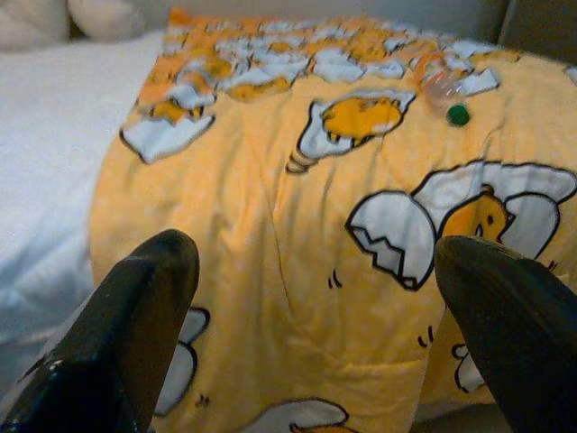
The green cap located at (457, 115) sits 51.4 cm from the camera.
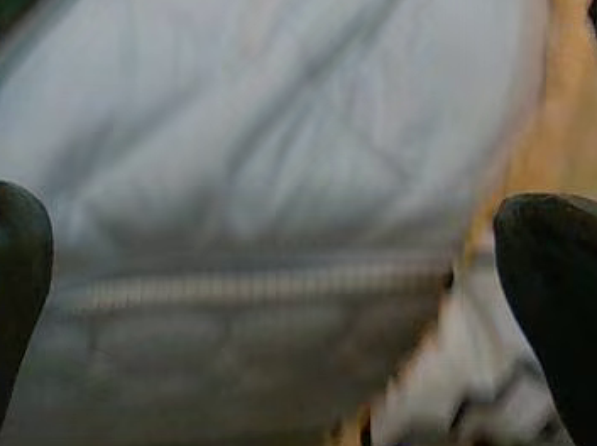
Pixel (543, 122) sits 33.0 cm from the camera.
